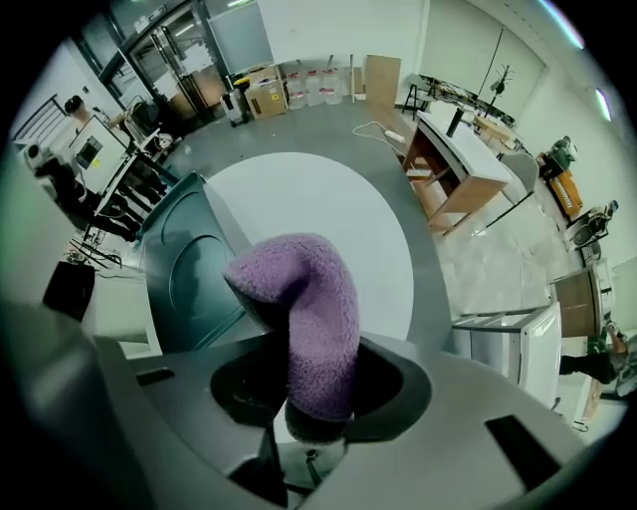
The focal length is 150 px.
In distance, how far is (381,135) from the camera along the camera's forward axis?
4.165 feet

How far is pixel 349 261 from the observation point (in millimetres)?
182

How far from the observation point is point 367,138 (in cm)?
125.9

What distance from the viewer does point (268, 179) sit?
25.3 cm

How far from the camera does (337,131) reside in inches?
52.81

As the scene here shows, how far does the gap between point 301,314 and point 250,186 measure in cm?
27.1

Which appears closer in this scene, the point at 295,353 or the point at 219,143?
the point at 295,353

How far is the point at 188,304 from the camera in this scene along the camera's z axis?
0.367 ft

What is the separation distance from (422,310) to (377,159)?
1.22 m

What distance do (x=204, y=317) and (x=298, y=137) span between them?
1844 millimetres

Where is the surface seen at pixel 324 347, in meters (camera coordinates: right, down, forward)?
(0.002, 0.045, 0.068)

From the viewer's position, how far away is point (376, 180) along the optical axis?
1.05 meters

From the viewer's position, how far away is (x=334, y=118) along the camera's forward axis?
147.4 centimetres

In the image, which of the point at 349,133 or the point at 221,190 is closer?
the point at 221,190

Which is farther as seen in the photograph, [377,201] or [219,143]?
[219,143]

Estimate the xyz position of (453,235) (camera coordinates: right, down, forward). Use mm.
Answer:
(1213, -194, 1119)

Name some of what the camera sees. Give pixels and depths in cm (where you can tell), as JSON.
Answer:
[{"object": "table", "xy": [339, 199], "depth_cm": 21.5}, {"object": "box", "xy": [185, 259], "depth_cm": 12.9}, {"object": "purple fleece cloth", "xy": [304, 310], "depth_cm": 7.6}, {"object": "wooden desk", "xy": [454, 159]}]

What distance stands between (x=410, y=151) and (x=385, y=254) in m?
1.29
